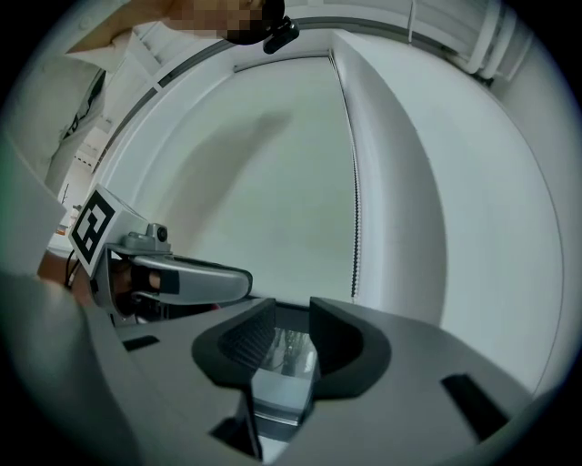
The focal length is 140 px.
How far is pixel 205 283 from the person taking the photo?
3.77 inches

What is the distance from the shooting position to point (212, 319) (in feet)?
0.21

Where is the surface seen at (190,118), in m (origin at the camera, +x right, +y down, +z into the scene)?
(-0.539, -0.601, 0.512)

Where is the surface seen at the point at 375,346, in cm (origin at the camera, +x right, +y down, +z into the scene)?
(3.3, 4.6, 4.0)

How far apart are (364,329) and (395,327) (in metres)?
0.02

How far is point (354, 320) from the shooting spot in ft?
0.20

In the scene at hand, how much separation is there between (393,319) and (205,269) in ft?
0.44

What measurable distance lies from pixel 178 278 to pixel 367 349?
0.408 ft

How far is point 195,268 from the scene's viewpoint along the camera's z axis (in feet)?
0.31

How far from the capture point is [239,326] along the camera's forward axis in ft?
0.21

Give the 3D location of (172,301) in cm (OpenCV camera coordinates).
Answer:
(-9.3, 5.6, 8.0)

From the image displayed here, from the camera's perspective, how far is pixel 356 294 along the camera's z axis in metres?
0.27

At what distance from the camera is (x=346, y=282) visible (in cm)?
27.7

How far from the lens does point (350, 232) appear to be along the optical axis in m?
0.30

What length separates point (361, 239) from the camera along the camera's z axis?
0.949ft
